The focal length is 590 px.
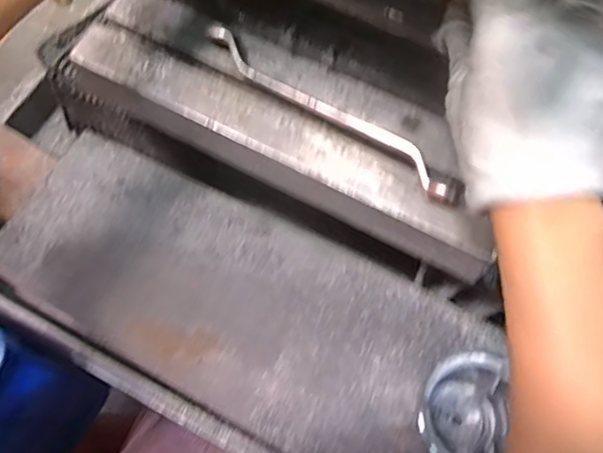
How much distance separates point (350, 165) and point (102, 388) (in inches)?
18.38

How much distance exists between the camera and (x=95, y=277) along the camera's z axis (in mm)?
536

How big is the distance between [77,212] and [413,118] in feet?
1.09

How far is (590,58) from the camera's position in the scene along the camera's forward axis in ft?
0.88

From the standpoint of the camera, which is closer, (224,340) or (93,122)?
(224,340)

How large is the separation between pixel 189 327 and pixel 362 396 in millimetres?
162

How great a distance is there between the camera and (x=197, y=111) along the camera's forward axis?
1.392 feet

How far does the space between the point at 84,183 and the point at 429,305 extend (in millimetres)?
348

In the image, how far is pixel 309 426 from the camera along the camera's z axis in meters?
0.49

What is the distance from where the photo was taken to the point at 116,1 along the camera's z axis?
460 mm

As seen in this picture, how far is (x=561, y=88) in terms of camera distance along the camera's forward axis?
0.27 metres

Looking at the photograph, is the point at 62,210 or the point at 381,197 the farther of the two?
the point at 62,210

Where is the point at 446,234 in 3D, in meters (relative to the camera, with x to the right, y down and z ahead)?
(0.096, 0.006, 0.393)

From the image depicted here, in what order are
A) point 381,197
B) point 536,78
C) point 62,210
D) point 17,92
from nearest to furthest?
1. point 536,78
2. point 381,197
3. point 62,210
4. point 17,92

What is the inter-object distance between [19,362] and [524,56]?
46.3 centimetres

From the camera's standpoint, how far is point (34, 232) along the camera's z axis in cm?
55.0

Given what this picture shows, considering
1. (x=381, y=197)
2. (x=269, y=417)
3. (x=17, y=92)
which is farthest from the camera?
(x=17, y=92)

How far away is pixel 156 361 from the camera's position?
1.681 feet

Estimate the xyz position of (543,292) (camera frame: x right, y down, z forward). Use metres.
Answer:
(0.111, 0.030, 0.272)

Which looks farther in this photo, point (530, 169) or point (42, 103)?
point (42, 103)

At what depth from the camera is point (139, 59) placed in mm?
446

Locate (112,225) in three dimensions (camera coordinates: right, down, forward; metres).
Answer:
(-0.179, -0.001, 0.562)

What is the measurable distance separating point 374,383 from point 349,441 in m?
0.05
